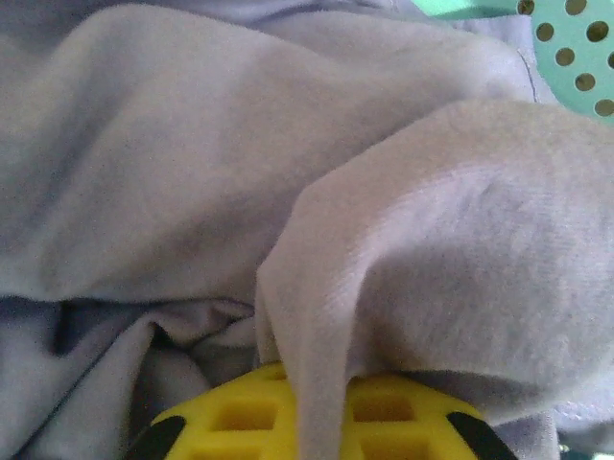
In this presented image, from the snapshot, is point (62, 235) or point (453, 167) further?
point (62, 235)

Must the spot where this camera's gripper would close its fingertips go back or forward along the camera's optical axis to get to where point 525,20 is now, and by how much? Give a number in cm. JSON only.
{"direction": "forward", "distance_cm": 7.6}

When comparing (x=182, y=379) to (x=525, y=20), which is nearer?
(x=182, y=379)

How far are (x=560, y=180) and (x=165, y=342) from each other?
0.307ft

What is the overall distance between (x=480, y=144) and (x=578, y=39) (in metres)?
0.150

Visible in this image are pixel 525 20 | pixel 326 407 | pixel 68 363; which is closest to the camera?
pixel 326 407

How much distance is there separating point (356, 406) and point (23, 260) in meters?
0.085

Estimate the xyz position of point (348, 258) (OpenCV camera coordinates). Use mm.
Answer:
(6, 5, 62)

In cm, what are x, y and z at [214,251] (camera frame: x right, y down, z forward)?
(-2.4, 0.5, 9.3)

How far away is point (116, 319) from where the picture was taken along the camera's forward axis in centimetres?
9.6

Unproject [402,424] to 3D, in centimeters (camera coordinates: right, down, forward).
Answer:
(1.5, 3.2, 6.0)

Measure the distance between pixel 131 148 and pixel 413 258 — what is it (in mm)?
72

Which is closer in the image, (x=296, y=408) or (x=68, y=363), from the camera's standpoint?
(x=296, y=408)

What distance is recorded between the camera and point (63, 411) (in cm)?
8.4

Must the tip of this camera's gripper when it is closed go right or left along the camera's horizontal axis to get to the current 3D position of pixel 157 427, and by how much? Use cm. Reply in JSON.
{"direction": "left", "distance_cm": 2.6}

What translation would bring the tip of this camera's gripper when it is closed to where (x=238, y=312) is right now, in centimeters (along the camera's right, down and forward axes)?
(-1.9, -1.4, 0.3)

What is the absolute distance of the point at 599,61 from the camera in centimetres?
16.0

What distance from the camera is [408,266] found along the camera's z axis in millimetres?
69

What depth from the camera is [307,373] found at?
6.1 cm

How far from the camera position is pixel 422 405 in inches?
2.60

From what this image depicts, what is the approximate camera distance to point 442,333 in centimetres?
7.1

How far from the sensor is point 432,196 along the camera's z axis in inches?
2.46

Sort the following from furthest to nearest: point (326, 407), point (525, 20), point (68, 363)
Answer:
point (525, 20) > point (68, 363) > point (326, 407)

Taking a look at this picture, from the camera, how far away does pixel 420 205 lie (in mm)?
63

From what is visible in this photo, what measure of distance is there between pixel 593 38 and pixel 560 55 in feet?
0.041

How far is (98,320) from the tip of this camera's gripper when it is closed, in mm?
58

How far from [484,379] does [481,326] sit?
0.011 m
